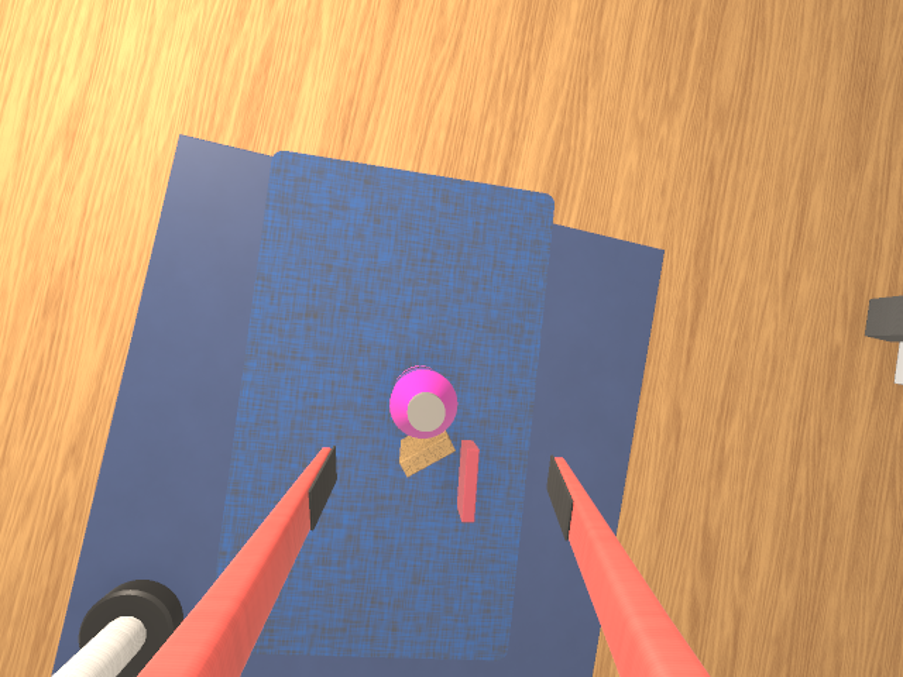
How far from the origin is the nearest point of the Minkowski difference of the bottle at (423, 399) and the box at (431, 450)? 0.8 cm
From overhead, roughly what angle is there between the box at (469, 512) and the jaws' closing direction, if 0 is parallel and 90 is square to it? 88°
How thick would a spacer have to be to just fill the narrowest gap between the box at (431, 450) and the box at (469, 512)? 2.1 cm
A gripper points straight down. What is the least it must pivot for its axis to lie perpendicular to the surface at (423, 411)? 0°
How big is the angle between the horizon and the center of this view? 83°
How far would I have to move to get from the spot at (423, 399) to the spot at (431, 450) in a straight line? 8.2 cm
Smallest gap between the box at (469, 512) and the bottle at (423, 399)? 4.4 cm
